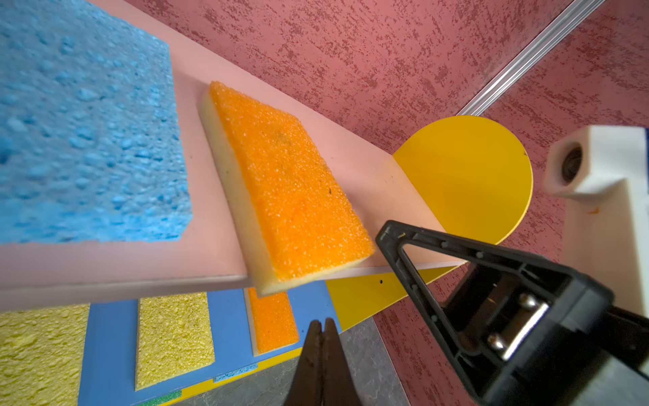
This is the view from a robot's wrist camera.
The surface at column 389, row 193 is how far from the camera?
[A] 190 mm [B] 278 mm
B
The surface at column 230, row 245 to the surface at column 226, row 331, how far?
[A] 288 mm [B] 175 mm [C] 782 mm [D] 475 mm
A
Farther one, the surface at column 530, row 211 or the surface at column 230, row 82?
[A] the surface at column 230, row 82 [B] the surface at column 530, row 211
B
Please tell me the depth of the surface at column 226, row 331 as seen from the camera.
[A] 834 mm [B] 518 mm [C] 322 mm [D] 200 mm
C
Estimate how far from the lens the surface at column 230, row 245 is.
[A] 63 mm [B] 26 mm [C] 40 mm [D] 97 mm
D
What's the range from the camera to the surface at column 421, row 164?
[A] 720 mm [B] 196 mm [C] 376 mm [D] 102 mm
C
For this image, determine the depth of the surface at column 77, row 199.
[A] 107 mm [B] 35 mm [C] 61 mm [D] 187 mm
C
